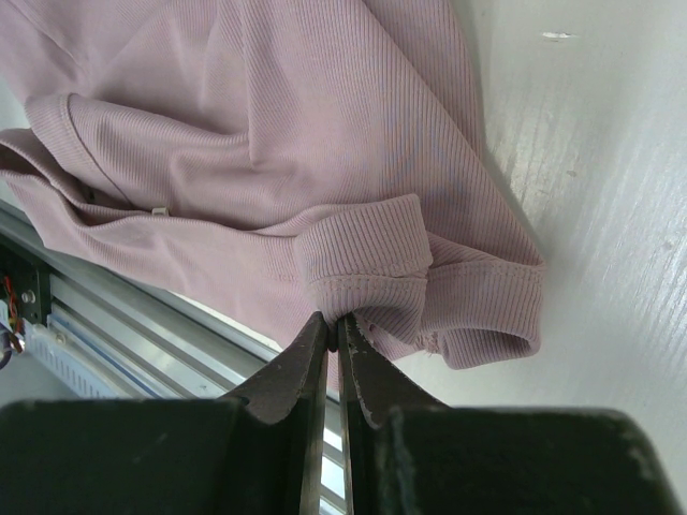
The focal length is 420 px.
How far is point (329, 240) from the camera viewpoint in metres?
0.139

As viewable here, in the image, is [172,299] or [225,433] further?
[172,299]

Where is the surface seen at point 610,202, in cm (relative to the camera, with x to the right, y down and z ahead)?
(9.2, -2.0, 14.4)

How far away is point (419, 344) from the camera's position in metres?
0.184

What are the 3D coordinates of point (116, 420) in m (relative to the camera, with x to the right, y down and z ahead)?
(-0.018, 0.013, 0.033)

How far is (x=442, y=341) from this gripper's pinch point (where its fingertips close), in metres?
0.051

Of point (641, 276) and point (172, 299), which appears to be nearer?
point (641, 276)

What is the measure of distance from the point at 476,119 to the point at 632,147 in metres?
0.052

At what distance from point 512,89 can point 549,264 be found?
0.066 m

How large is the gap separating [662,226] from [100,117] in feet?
0.820

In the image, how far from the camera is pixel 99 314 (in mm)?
357

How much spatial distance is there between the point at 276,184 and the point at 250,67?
0.053m

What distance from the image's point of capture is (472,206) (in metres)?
0.158

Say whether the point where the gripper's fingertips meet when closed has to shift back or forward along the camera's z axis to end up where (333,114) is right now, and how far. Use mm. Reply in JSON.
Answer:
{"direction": "forward", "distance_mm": 25}

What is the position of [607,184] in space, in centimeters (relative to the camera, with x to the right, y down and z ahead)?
(9.1, -2.7, 14.3)

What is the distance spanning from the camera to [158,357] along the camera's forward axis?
0.321 metres

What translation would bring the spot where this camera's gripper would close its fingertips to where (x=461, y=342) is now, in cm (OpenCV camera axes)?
(4.9, 1.1, 1.2)

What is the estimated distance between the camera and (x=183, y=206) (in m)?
0.238

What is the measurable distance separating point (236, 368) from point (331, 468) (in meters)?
0.086

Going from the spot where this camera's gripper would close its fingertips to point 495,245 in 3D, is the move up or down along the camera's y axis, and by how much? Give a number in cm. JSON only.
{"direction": "up", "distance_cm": 2.6}

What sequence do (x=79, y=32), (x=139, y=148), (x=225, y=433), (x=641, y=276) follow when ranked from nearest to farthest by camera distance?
(x=225, y=433) → (x=641, y=276) → (x=139, y=148) → (x=79, y=32)

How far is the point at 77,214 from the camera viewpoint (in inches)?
9.53

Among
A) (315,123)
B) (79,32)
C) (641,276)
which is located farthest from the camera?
(79,32)

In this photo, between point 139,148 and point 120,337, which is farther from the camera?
point 120,337

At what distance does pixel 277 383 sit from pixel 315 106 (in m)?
0.130

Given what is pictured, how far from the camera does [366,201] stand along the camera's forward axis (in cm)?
17.6

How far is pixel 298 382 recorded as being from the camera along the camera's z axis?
85mm
